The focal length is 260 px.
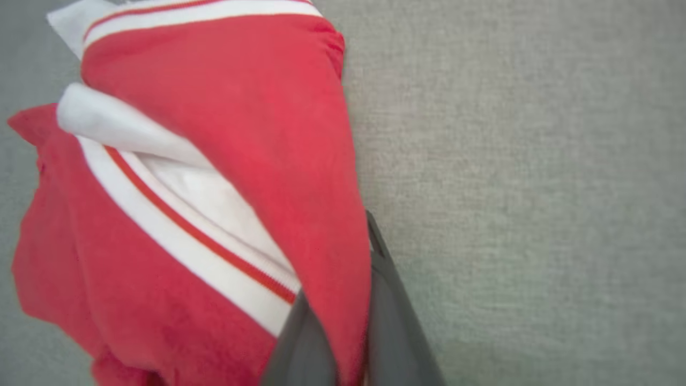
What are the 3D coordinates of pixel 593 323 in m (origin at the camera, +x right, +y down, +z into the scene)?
(0.095, 0.050, 0.095)

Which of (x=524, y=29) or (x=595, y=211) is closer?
(x=595, y=211)

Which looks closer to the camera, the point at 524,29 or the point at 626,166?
the point at 626,166

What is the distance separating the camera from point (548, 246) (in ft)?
0.337

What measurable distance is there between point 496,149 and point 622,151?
0.051 m

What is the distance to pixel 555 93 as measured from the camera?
4.51 inches

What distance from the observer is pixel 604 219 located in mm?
101

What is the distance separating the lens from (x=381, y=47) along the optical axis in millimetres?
137

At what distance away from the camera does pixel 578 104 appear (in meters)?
0.112

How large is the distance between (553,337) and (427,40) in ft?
0.468

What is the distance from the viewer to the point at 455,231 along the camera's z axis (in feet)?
0.362

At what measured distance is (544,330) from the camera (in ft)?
0.322

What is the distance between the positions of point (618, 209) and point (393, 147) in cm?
9.3

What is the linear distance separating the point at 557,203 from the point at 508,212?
19 millimetres

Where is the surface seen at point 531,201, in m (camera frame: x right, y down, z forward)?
(0.078, 0.004, 0.107)

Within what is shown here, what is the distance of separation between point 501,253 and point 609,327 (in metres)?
0.046

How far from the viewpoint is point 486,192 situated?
0.111 metres

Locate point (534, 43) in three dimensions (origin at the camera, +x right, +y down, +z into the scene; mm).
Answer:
(92, -71, 122)

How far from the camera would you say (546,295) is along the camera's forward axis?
0.327 ft

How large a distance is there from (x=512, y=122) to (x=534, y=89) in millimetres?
20

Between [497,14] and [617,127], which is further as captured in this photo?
[497,14]
